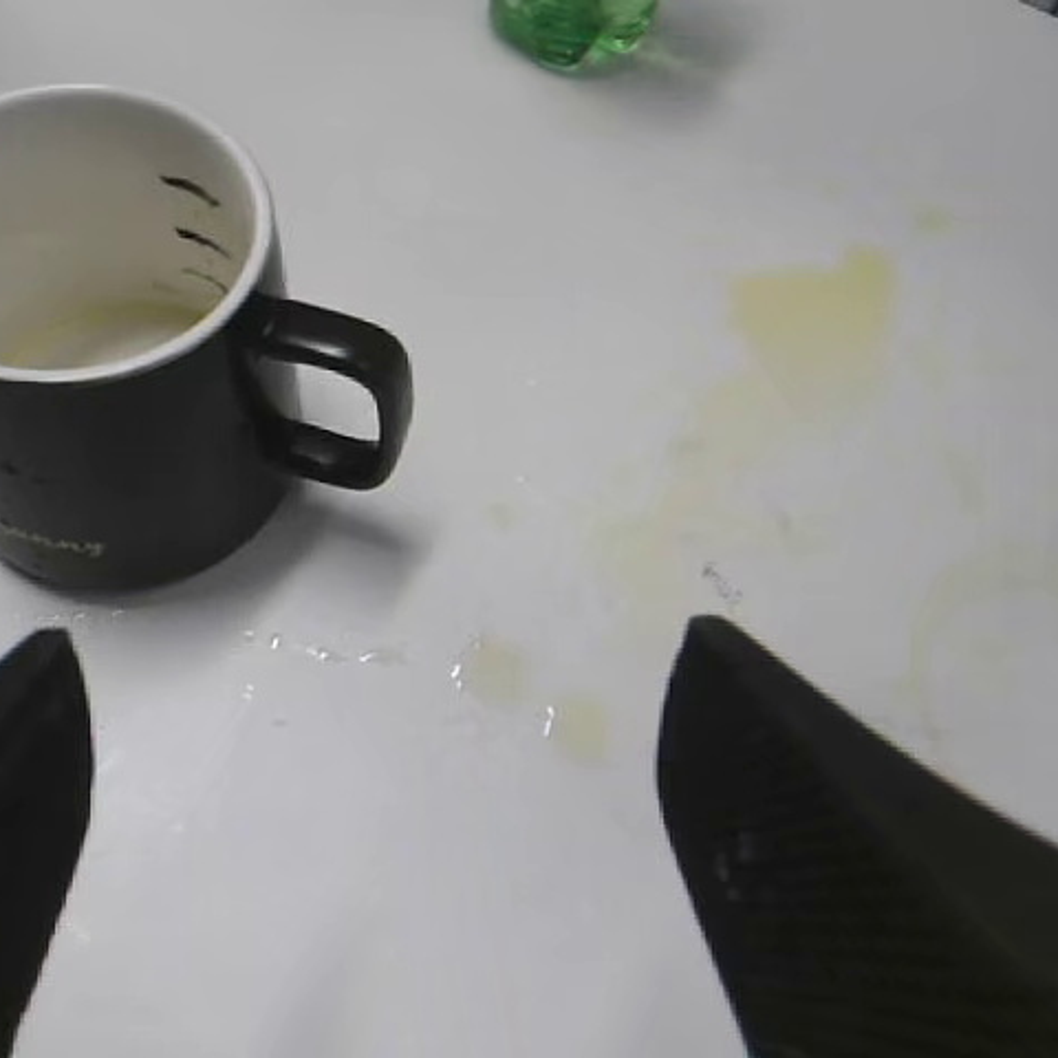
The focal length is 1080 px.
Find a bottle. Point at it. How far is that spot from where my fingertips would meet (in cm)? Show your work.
Where the fingertips would meet: at (384, 715), depth ≈ 12.1 cm
Bottle: at (563, 34), depth ≈ 36.4 cm
Ahead = object depth - fingertip depth = 36.4 - 12.1 = 24.3 cm
Right of the fingertips ≈ 5.7 cm
Down from the fingertips ≈ -17.8 cm
Straight-line distance = √(ahead² + right² + down²) = √(24.3² + 5.7² + (-17.8)²) = 30.7 cm
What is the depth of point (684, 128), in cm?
36.3
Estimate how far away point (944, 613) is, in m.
0.28
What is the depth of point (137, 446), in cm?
21.7
